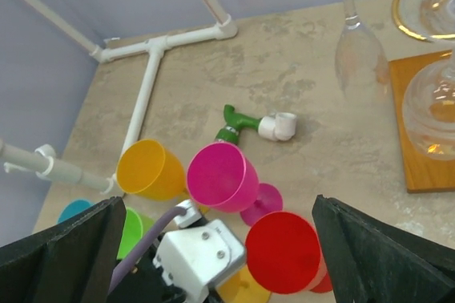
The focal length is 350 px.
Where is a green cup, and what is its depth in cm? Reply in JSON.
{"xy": [138, 222], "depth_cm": 46.9}
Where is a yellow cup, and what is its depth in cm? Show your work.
Position in the image: (138, 170)
Edge pixels: (150, 139), (150, 199)
Span in the image = 199 - 139 = 60 px
Physical span ≈ 8.6 cm
Distance = focal length * physical span / span in the image = 350 * 8.6 / 60 = 50.2 cm
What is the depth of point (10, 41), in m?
0.770
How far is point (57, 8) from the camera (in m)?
0.849
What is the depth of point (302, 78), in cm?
63.6
